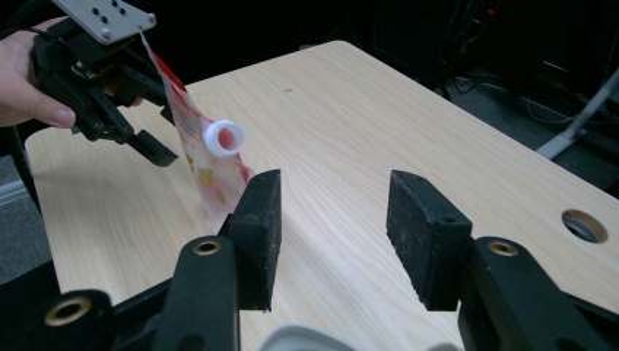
From the viewpoint of this photo, point (429, 195) is 8.3 centimetres away.
In the real scene, point (241, 98) and point (447, 50) are separated by 150.1 centimetres, point to point.
distance from point (424, 135) to point (429, 195) is roughly 43.3 centimetres
Of point (241, 98) and point (539, 57), the camera is closer to point (241, 98).
The actual distance between point (526, 139) and point (539, 57) is close to 41.1 centimetres.
Seen from the camera, of point (447, 50) and point (424, 135) the further one is point (447, 50).
Looking at point (526, 177) and point (526, 139), what sits nearer the lens is point (526, 177).
